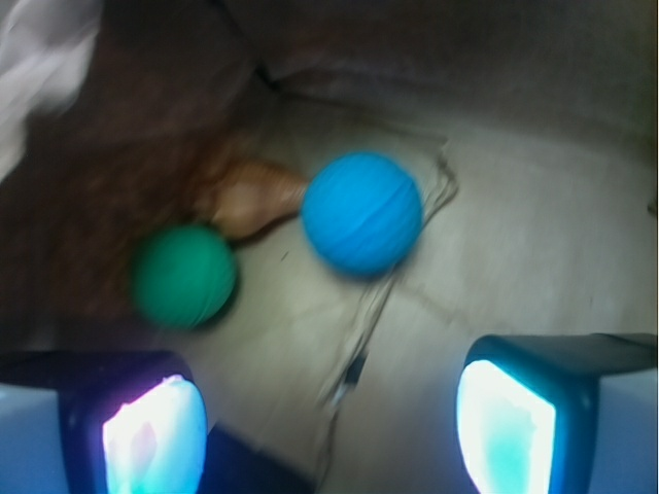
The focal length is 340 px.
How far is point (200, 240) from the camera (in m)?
0.13
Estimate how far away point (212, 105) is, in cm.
13.8
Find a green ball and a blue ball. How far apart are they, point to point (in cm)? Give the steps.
Green ball: at (184, 275), depth ≈ 12.4 cm
Blue ball: at (361, 214), depth ≈ 10.3 cm
Difference across the image ≈ 6.5 cm
Depth difference = 12.4 - 10.3 = 2.1 cm
Straight-line distance = √(difference across the image² + depth difference²) = √(6.5² + 2.1²) = 6.8 cm
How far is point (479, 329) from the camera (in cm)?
11.6
